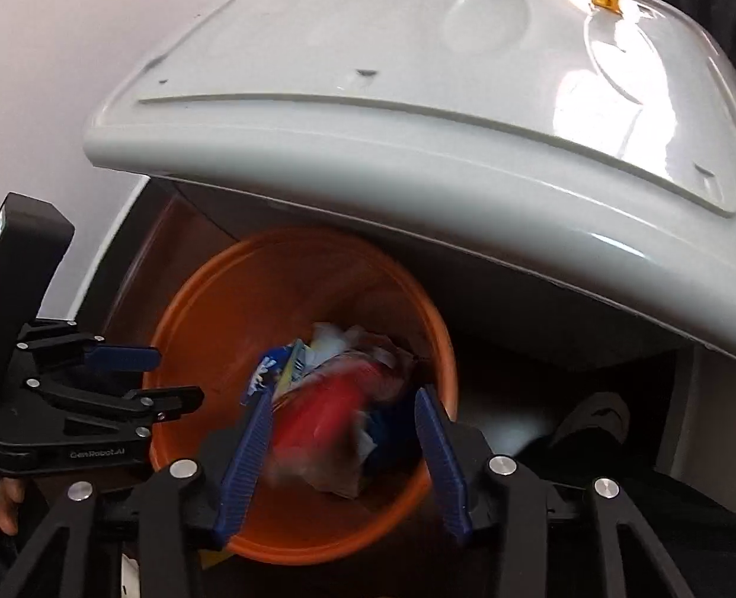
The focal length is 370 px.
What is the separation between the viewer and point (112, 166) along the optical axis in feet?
0.76

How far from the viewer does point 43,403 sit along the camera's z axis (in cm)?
10.3

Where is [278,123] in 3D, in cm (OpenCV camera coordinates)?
(-5.2, -10.5, 19.5)

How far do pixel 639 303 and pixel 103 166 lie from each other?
1.245 feet

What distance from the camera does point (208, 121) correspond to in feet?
0.70

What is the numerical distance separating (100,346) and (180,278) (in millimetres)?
503

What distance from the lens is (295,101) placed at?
20.1 cm

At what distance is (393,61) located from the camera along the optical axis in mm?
202

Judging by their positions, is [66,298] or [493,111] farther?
[66,298]

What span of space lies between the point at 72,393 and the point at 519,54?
1.060 feet

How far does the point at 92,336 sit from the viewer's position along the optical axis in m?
0.18

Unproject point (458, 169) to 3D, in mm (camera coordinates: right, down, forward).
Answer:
(41, -58, 154)

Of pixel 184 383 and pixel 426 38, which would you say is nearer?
pixel 426 38

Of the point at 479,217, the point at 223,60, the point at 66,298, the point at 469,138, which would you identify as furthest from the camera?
the point at 66,298

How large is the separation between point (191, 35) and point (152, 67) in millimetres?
64

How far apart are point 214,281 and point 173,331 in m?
0.05

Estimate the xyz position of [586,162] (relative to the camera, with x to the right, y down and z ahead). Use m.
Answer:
(0.108, -0.067, 0.147)

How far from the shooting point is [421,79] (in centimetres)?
18.9

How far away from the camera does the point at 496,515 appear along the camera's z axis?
64mm

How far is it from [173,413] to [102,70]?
0.66 meters

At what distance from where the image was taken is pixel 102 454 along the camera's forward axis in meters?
0.11

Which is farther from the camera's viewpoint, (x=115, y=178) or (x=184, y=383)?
(x=115, y=178)

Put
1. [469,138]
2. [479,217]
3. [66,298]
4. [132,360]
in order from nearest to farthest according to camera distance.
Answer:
[479,217], [469,138], [132,360], [66,298]
